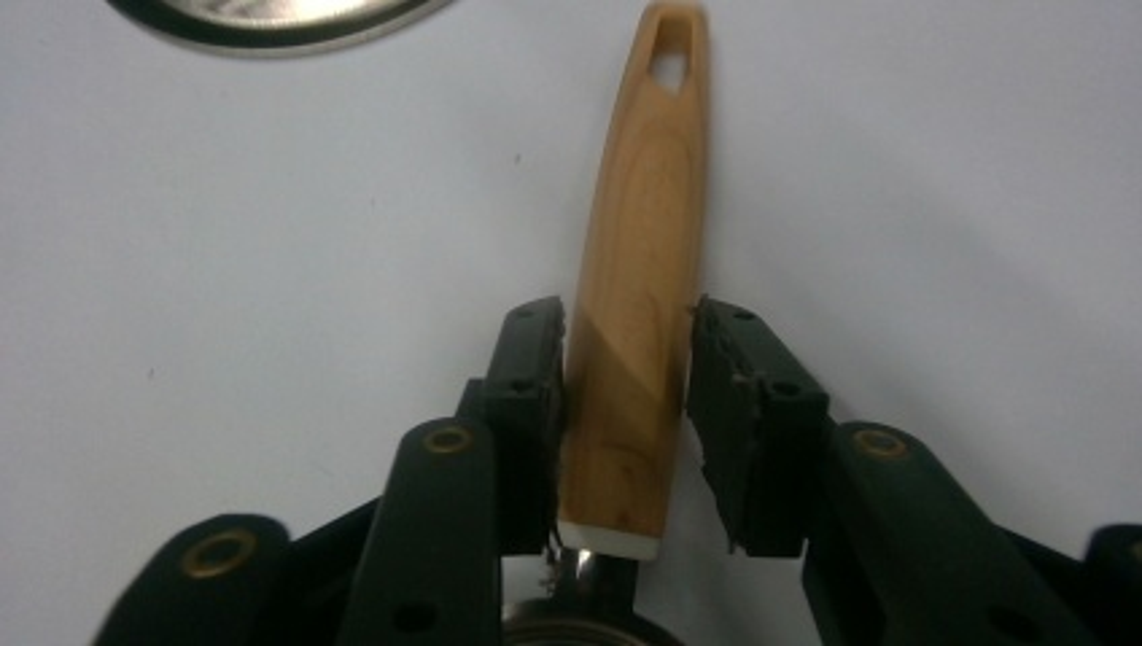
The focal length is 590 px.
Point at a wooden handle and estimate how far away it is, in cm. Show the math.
Location: (628, 345)
Edges: (583, 272), (695, 286)
Span in pixels = √((695 − 583)² + (286 − 272)²) = 113 px
True span ≈ 1.9 cm
Distance from the camera = focal length × true span ÷ span in pixels = 590 × 1.9 ÷ 113 = 9.9 cm
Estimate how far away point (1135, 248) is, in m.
0.122
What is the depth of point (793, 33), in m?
0.143
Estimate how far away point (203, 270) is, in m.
0.137
